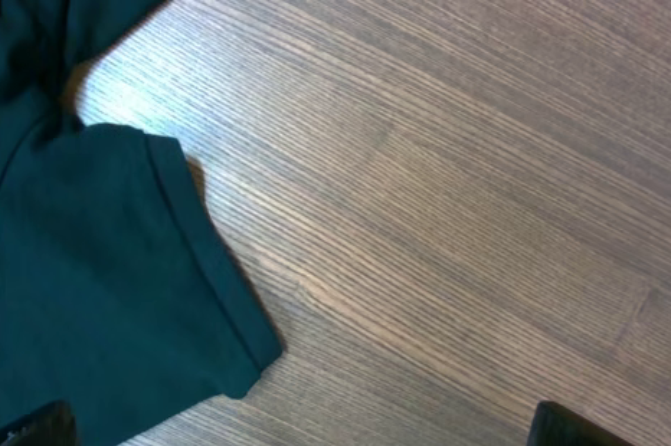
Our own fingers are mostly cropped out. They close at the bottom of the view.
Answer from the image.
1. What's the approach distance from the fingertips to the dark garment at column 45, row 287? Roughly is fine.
approx. 12 cm
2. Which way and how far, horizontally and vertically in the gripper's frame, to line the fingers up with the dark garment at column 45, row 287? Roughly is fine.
left by 12 cm / down by 3 cm
